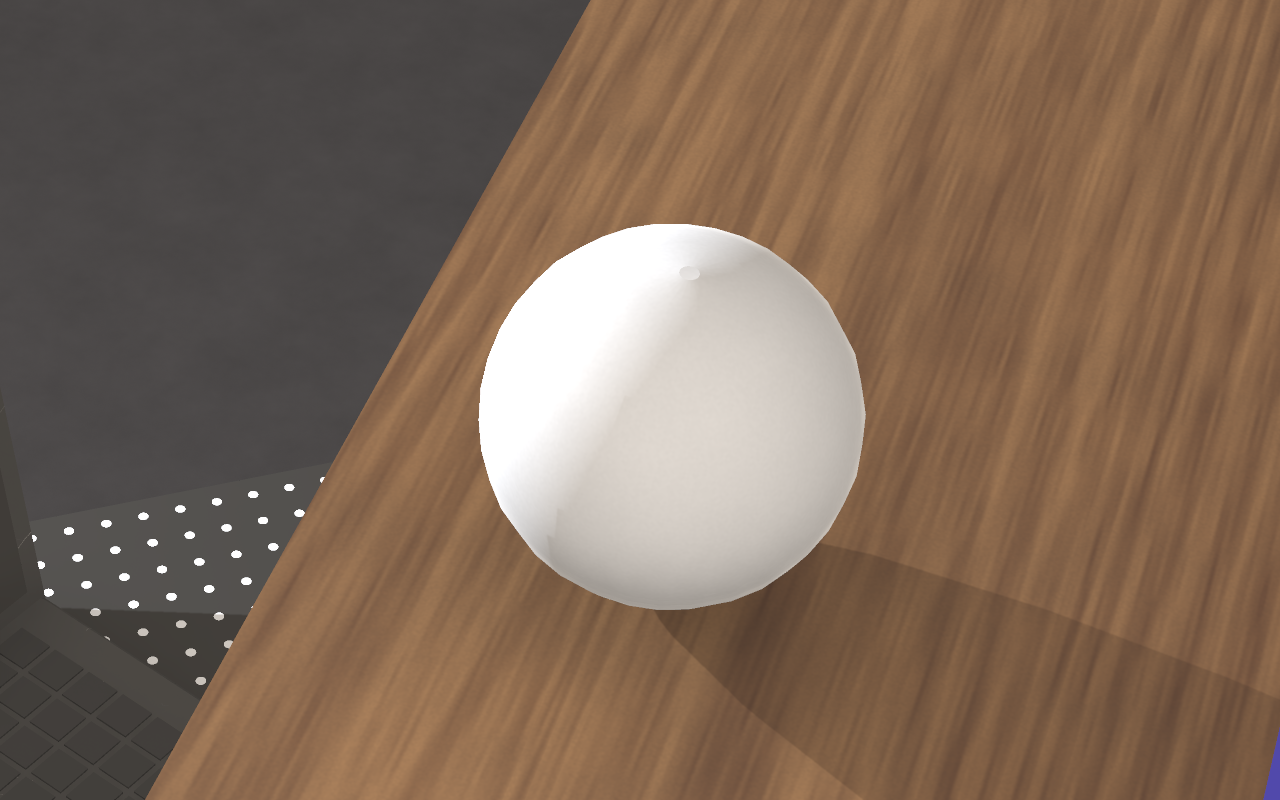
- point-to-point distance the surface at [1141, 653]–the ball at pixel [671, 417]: 10.5 centimeters
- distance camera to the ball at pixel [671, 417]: 53.1 centimeters
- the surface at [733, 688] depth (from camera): 56.6 centimeters
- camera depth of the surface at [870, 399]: 62.1 centimeters
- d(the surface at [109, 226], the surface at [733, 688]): 233.2 centimeters
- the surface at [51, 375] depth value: 270.1 centimeters
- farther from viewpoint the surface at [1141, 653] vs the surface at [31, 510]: the surface at [31, 510]
